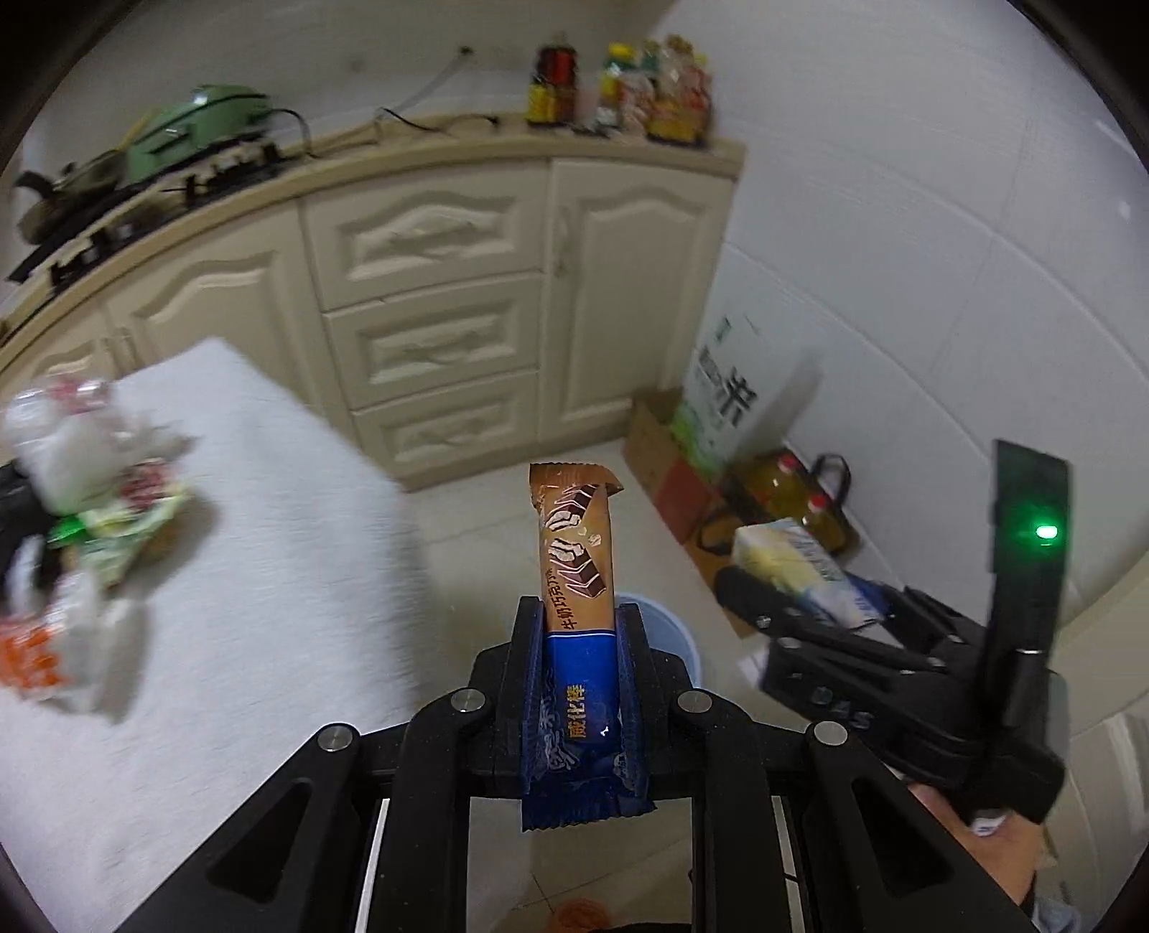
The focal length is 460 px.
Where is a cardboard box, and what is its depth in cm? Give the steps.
Pixel: (676, 490)
Opposite edges: (641, 392), (690, 537)
Size in the image = √((690 - 641)² + (537 - 392)²) = 153 px
Physical size ≈ 38.2 cm
Depth = focal length × physical size / size in the image = 460 × 38.2 / 153 = 114.8 cm
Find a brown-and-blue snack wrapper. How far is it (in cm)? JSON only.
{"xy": [584, 772], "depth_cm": 8.6}
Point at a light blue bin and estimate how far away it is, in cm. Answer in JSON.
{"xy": [664, 626], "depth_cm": 76.1}
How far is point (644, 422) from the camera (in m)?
1.128
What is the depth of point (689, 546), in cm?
106.7
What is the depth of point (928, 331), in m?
0.521
